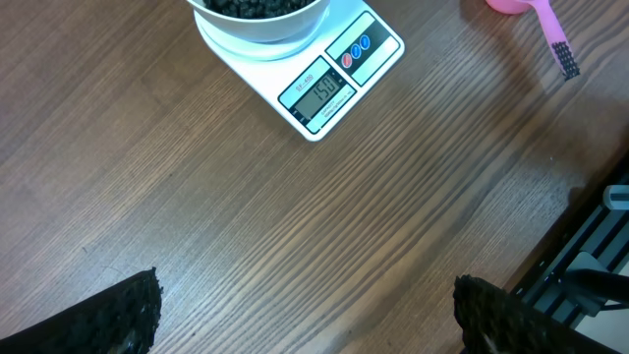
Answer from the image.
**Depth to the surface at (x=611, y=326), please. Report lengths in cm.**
Approximately 34.0 centimetres.

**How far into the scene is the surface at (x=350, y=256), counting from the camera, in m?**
It's 0.336 metres away.

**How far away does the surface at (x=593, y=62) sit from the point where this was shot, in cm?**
Its depth is about 37.0 centimetres.

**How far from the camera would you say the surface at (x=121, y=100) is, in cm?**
Around 34.3 centimetres.

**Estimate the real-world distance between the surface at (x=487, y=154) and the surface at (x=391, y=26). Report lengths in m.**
Roughly 0.182 metres.

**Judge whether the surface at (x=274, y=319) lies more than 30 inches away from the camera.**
nope

